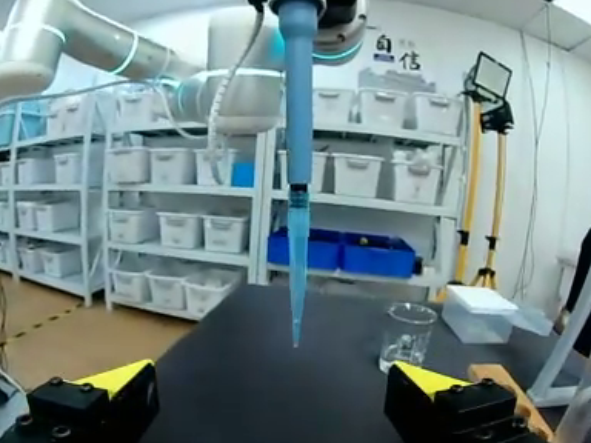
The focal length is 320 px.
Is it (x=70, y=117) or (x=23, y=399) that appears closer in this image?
(x=23, y=399)

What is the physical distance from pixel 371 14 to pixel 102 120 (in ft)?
7.425

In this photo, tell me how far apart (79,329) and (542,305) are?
356.9 centimetres

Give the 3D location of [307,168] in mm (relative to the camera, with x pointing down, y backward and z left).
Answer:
(-21, -127, -5)

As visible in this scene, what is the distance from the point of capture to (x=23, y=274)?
2315mm

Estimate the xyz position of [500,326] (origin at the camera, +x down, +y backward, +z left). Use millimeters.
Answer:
(167, -448, -351)

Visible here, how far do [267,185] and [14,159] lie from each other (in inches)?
101.24

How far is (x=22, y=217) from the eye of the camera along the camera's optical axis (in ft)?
7.432

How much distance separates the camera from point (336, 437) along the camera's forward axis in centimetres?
25.0

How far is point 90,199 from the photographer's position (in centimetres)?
222.4

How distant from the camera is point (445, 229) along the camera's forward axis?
209.2 centimetres

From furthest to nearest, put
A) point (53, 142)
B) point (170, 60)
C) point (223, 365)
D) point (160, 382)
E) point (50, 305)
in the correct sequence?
point (53, 142) > point (50, 305) > point (170, 60) > point (223, 365) > point (160, 382)

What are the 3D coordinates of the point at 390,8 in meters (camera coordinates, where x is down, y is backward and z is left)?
(-1.732, -2.137, -0.781)

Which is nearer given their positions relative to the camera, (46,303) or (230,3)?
(46,303)

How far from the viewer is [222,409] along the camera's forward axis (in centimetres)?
27.9

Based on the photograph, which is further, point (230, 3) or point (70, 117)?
point (230, 3)

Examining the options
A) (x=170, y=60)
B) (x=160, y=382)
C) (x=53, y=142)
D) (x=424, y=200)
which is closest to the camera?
(x=160, y=382)

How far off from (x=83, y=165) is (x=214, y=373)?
229.3cm

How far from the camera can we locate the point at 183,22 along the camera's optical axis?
7.843 feet

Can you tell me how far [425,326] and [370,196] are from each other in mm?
1511

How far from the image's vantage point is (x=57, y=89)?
249.0 cm

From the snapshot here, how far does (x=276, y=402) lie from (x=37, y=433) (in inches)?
11.64

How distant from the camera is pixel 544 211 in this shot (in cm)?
205.7
